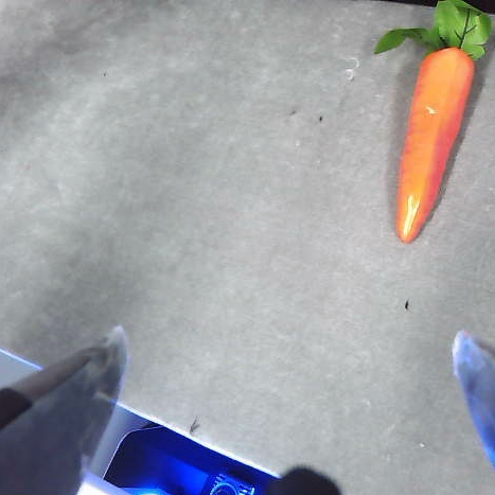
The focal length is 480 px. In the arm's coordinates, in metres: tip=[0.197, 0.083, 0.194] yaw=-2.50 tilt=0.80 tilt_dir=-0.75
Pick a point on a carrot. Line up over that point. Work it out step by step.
Carrot: pixel (461, 29)
Where the gripper would land: (342, 412)
Error right in the picture ~ 0.096 m
Error up in the picture ~ 0.260 m
Picture right, in the arm's axes = (cos(yaw), sin(yaw)) = (cos(-2.50), sin(-2.50)) = (-0.801, -0.598)
Picture up, in the arm's axes = (-sin(yaw), cos(yaw)) = (0.598, -0.801)
Move = error right * picture right + error up * picture up = 0.096 * (-0.801, -0.598) + 0.260 * (0.598, -0.801) = (0.079, -0.266) m
New position = tip + move = (0.197, 0.083) + (0.079, -0.266) = (0.276, -0.183) m
Length of the move = sqrt(0.079**2 + (-0.266)**2) = 0.277 m
Already lined up (within 0.02 m)? 0.277 >= 0.02, so no
